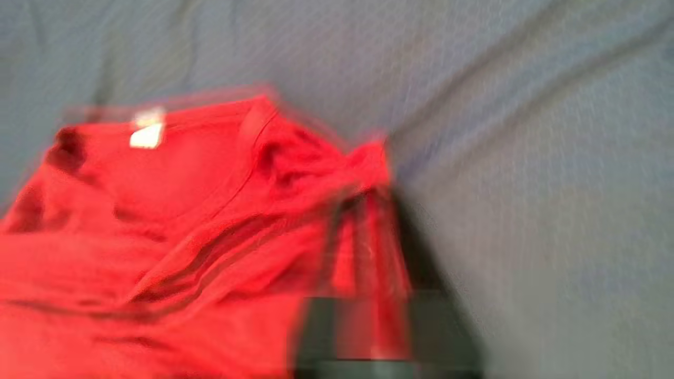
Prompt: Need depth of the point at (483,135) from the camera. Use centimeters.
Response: roughly 21 centimeters

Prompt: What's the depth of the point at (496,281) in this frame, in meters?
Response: roughly 0.21 meters

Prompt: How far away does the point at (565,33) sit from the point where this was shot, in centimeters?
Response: roughly 20 centimeters

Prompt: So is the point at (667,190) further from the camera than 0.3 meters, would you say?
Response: no

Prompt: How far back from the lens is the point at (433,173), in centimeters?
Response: roughly 22 centimeters

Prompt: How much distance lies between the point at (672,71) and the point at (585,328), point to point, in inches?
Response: roughly 6 inches

